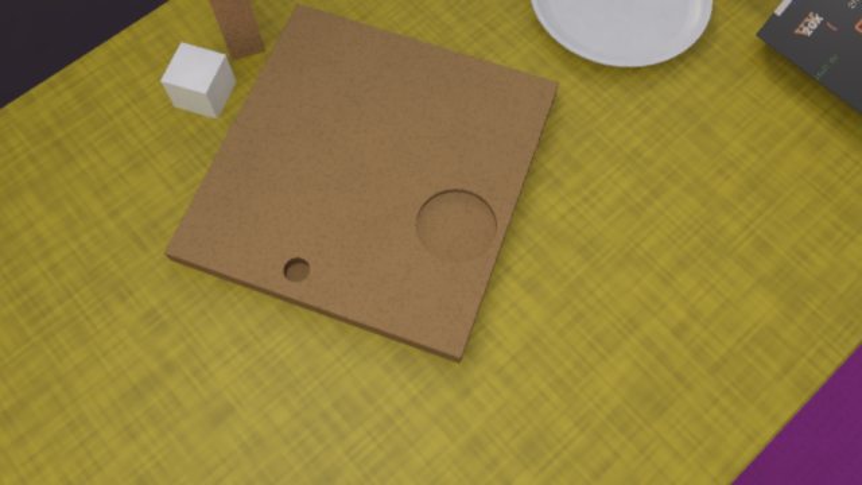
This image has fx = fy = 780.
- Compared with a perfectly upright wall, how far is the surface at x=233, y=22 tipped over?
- 0 deg
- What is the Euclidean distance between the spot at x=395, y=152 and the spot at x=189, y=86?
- 15 centimeters
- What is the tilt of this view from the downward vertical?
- 23 deg
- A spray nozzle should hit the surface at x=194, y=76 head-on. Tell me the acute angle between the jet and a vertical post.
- 0 deg
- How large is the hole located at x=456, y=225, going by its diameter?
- 5 centimeters
